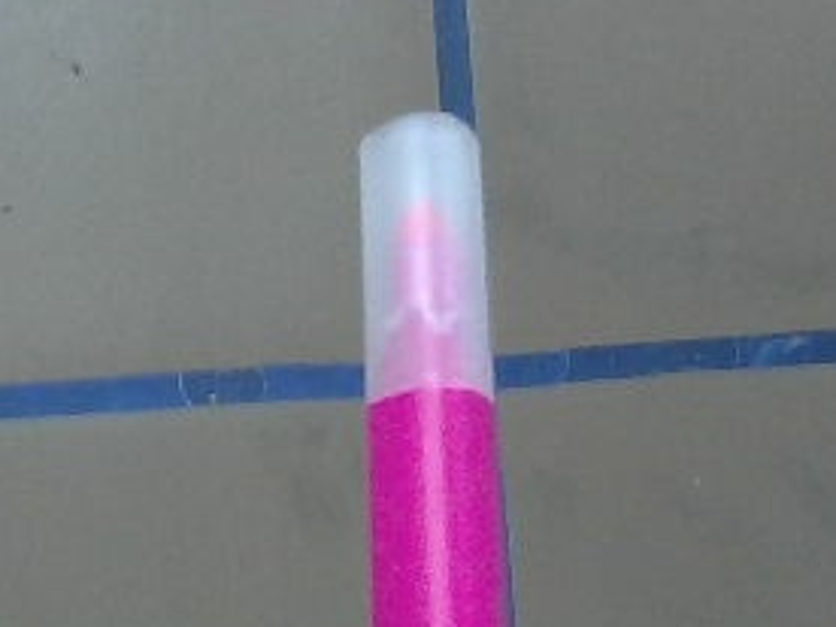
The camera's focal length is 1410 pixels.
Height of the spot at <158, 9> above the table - 0.00 m
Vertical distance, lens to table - 0.40 m
